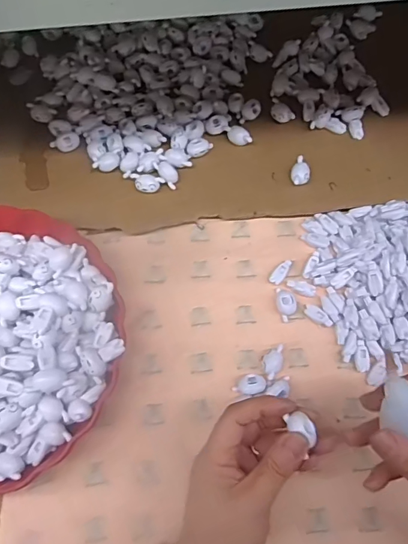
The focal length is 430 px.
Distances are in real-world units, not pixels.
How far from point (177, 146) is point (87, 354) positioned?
9.33 inches

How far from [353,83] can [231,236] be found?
0.747ft

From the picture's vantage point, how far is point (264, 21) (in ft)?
1.734

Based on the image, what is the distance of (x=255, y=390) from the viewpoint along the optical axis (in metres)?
0.370

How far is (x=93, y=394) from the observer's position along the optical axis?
0.343 m

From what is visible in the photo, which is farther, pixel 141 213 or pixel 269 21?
pixel 269 21

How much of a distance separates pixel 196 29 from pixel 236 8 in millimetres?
296

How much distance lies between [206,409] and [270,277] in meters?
0.137

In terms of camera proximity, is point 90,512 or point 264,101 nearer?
point 90,512

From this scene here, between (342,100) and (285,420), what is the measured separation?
36.4 cm

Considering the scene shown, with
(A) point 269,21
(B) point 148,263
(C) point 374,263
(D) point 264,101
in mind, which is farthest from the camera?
(A) point 269,21

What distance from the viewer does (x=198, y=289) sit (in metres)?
0.418

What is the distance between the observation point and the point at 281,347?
382 millimetres

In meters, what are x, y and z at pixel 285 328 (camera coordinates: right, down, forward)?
(0.076, 0.053, 0.400)

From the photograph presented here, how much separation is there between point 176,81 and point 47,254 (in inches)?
9.87

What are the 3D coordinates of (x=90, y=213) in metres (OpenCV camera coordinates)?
(-0.114, -0.058, 0.446)

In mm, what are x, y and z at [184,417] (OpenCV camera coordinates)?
(-17, 128, 375)

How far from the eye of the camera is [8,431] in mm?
331

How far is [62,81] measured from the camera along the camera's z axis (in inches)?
19.64

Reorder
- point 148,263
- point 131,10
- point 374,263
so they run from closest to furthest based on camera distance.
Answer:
1. point 131,10
2. point 374,263
3. point 148,263

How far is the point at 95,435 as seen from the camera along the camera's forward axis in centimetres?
37.0

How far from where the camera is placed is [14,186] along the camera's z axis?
0.461 meters
